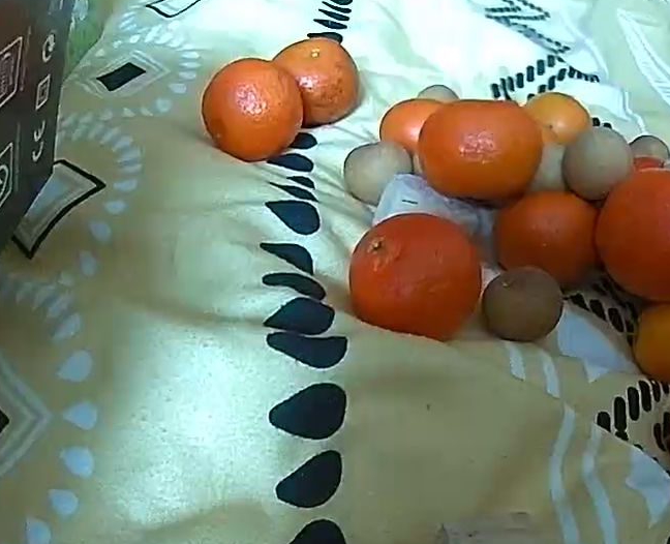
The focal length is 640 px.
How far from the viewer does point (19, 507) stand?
0.418ft

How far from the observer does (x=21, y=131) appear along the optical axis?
0.147 metres

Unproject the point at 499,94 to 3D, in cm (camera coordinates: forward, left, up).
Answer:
(31.5, -7.9, 9.4)

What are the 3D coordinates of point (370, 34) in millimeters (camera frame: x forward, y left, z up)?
(335, -12, 131)

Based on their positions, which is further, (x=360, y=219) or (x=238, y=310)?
(x=360, y=219)

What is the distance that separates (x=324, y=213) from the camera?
0.694 ft

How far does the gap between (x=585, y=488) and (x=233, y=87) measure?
18.5cm

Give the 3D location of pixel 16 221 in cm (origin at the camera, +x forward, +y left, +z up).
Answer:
(16.0, 8.8, 1.9)

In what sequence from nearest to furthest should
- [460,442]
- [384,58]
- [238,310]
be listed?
[460,442] < [238,310] < [384,58]

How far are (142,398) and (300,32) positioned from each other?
0.232 meters

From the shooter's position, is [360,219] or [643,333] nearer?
[643,333]

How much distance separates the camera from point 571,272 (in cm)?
20.2

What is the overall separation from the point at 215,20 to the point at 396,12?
0.354ft

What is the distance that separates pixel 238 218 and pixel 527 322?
0.094 metres

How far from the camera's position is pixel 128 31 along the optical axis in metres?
0.321

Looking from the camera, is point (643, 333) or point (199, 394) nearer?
point (199, 394)

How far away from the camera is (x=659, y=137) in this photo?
0.293 meters

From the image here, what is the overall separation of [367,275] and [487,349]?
0.135ft

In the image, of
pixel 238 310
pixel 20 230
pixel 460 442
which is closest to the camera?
pixel 460 442

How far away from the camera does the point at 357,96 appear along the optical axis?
0.963 feet

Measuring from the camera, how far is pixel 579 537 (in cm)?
13.2

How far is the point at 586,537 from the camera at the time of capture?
13.3 cm

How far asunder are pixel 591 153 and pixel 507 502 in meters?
0.123
